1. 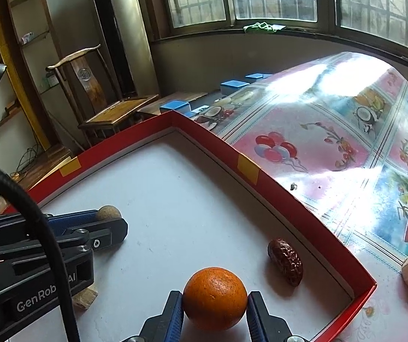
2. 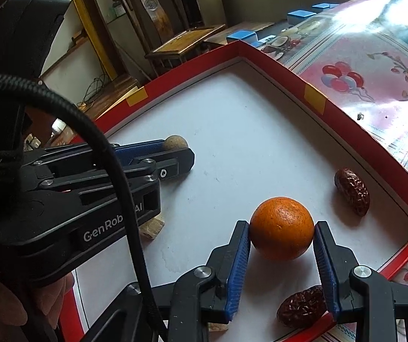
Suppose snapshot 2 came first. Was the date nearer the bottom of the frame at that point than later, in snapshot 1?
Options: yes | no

no

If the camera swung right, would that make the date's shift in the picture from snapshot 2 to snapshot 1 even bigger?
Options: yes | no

yes

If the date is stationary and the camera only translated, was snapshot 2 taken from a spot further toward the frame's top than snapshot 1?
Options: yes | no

no

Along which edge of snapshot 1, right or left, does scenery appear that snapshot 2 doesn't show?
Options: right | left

right

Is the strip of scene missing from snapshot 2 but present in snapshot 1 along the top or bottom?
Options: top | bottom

top

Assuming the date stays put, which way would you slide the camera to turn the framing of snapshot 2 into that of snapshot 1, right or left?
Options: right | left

right

